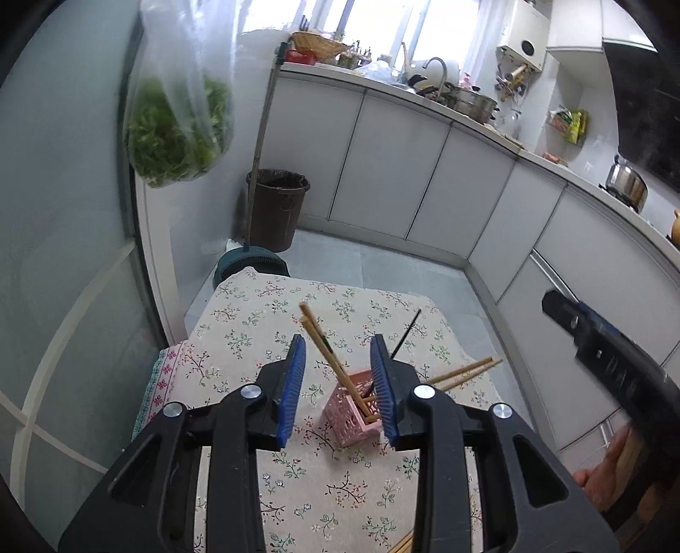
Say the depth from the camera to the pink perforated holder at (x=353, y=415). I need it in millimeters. 272
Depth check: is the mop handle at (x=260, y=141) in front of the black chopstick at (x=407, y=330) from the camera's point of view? no
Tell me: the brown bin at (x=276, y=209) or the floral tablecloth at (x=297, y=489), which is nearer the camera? floral tablecloth
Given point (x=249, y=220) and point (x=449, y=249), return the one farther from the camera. point (x=449, y=249)
